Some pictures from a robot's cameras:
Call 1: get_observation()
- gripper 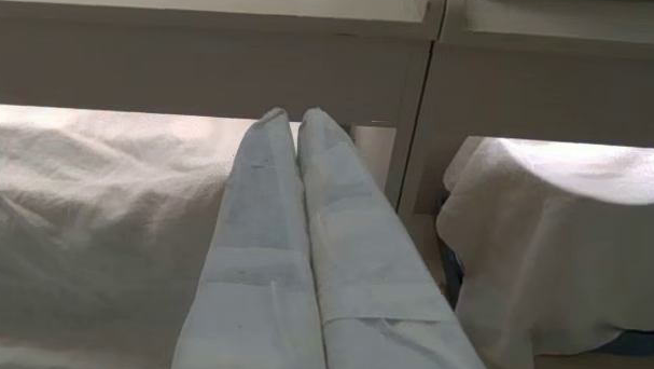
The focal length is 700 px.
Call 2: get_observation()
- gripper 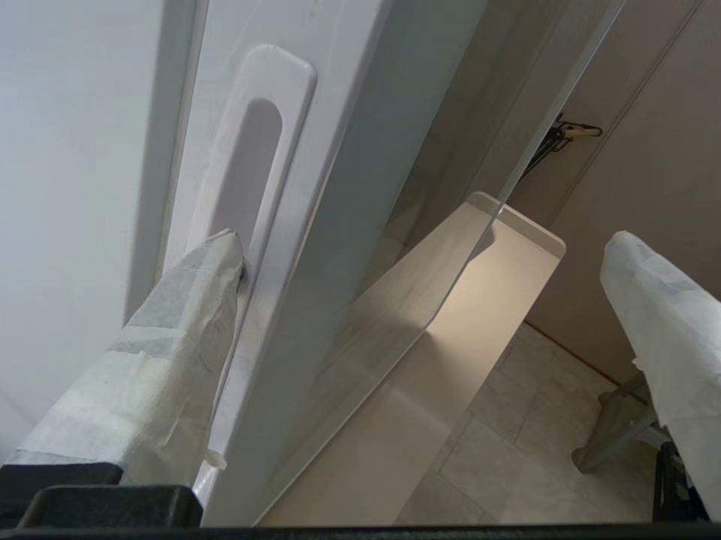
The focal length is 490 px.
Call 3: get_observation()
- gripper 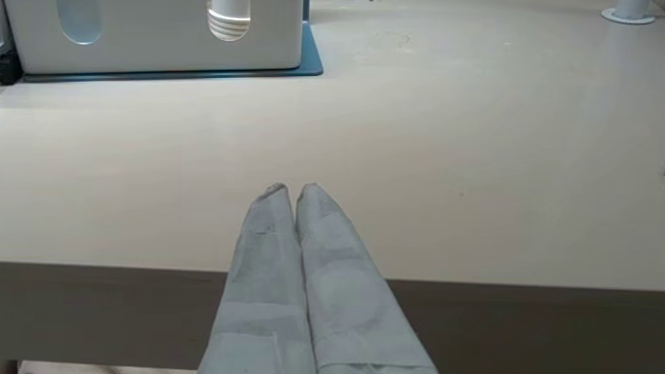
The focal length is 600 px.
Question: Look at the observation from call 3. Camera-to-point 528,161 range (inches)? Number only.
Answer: 19.4

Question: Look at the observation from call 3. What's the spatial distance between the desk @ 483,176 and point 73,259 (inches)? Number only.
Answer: 11.8

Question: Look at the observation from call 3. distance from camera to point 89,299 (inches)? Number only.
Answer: 14.4

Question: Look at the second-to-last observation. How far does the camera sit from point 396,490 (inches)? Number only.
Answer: 15.7

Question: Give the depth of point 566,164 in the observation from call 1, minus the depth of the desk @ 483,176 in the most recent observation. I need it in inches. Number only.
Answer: 15.8

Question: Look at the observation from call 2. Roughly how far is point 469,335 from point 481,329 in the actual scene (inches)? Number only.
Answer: 1.0

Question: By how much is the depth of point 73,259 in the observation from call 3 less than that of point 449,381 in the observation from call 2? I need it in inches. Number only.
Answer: 6.5

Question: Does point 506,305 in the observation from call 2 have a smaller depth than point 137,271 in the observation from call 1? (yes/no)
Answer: yes

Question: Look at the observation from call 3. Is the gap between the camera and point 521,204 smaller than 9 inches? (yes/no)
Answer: no

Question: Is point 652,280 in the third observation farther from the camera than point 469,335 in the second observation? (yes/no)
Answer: no

